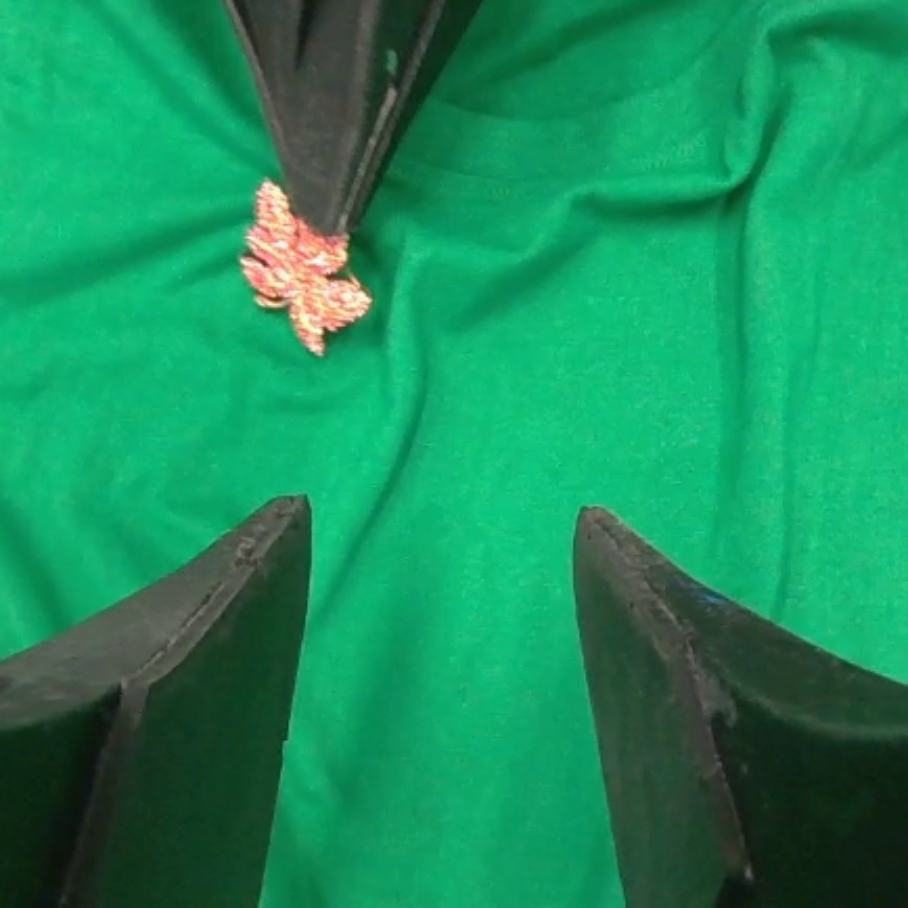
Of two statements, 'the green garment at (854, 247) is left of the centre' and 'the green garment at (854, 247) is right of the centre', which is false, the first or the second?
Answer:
the first
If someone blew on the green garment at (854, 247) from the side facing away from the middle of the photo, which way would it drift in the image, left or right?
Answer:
left
